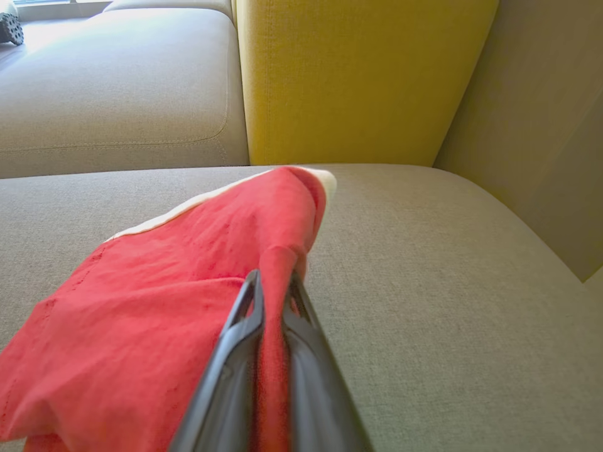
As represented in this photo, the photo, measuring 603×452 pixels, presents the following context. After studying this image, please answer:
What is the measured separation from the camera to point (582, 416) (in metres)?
0.189

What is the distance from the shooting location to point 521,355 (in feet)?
0.719

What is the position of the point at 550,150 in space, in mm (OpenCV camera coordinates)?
(301, -91, 407)

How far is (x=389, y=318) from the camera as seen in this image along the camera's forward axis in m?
0.232

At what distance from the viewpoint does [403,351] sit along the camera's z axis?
212 millimetres

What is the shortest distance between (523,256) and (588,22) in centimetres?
26.3

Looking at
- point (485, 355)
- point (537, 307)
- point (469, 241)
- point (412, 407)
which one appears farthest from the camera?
point (469, 241)

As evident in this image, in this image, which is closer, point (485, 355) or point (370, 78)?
point (485, 355)

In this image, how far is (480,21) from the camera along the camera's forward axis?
0.391 meters

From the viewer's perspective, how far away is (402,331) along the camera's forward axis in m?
0.224

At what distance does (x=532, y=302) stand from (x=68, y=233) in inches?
16.09

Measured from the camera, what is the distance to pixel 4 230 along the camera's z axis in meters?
0.267

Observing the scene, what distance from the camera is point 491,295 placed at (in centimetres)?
26.3

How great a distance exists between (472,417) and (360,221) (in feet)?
0.630

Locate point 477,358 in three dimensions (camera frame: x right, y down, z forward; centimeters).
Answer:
(11.9, 9.0, 21.4)

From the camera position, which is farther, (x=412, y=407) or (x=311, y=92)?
(x=311, y=92)

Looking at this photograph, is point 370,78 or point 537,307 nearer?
point 537,307

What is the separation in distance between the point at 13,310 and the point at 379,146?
0.468 meters

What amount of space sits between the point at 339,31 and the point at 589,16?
26.0 cm

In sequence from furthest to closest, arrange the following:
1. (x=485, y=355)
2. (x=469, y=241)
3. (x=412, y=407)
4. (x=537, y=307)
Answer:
1. (x=469, y=241)
2. (x=537, y=307)
3. (x=485, y=355)
4. (x=412, y=407)

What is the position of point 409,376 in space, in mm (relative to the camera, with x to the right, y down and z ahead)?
(69, 97, 199)

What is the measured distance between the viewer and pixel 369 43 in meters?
0.403

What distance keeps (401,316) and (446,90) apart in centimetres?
33.8
